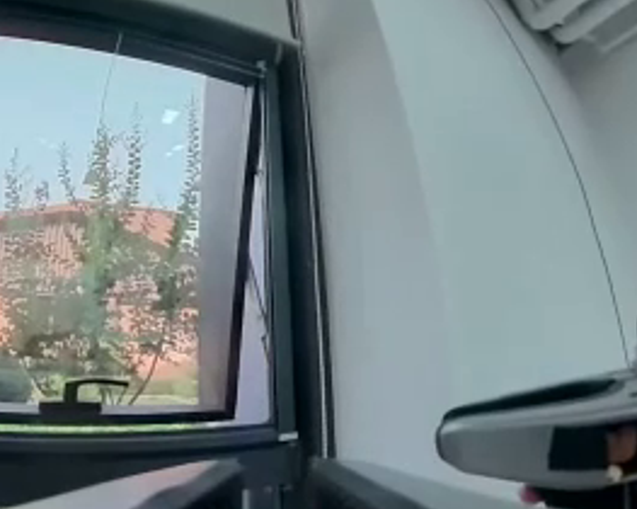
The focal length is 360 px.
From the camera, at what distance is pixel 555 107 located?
1076 millimetres

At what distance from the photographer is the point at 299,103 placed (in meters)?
0.710

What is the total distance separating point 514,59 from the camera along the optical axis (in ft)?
3.200

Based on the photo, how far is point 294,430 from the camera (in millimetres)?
530

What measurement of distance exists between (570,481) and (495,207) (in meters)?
0.491

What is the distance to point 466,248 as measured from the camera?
462mm

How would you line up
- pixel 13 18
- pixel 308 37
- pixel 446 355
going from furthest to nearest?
1. pixel 308 37
2. pixel 13 18
3. pixel 446 355

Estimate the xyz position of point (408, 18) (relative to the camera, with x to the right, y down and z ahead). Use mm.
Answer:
(173, -438, 624)

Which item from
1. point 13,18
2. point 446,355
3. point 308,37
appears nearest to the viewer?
point 446,355

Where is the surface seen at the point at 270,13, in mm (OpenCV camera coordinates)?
(-95, -542, 742)

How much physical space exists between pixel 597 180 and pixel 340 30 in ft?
3.378

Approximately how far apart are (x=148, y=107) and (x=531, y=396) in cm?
78.8

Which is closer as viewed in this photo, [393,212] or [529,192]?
[393,212]

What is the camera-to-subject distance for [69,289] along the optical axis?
1.894 ft

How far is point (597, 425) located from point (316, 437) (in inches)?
18.49

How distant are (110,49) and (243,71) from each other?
0.275 m

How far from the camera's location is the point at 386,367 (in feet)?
1.534

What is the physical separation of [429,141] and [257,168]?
1.268 feet

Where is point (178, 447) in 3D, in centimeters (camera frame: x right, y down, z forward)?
(-18.6, 26.1, 43.0)

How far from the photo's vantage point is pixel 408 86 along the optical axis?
1.702 ft

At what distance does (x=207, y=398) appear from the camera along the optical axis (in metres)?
0.695

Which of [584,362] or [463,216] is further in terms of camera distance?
[584,362]

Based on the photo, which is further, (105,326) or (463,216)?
(105,326)
